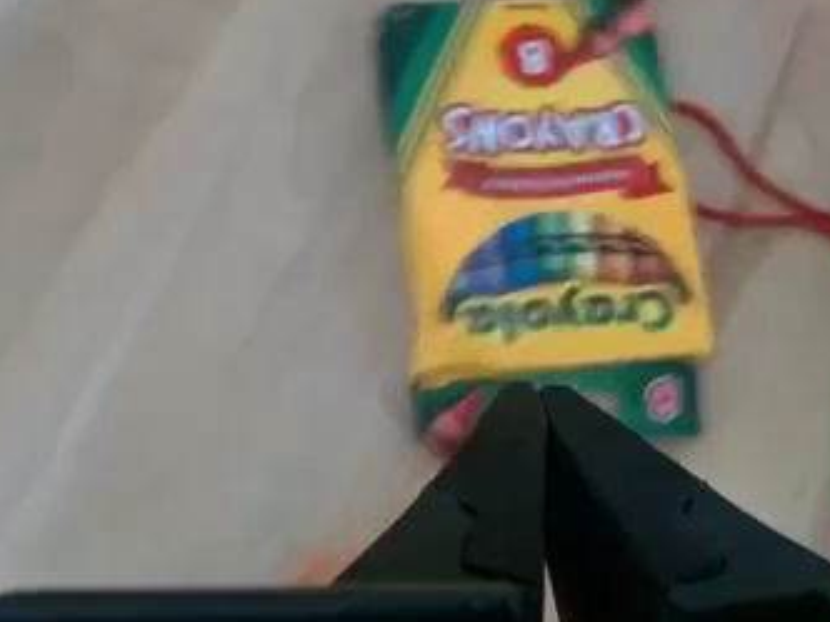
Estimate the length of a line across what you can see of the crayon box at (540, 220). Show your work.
Actual size ≈ 7.2 cm
Edge pixels: (401, 235), (692, 205)
Size in the image = sqrt((692 - 401)^2 + (235 - 205)^2) = 293 px
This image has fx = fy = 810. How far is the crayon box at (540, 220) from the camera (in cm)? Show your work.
Depth = focal length * actual size / size in the image = 810 * 7.2 / 293 = 19.9 cm
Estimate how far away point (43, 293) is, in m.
0.182
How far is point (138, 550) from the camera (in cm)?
17.0
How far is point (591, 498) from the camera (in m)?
0.077
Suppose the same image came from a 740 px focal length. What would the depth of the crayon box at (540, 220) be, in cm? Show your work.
Depth = focal length * actual size / size in the image = 740 * 7.2 / 293 = 18.2 cm
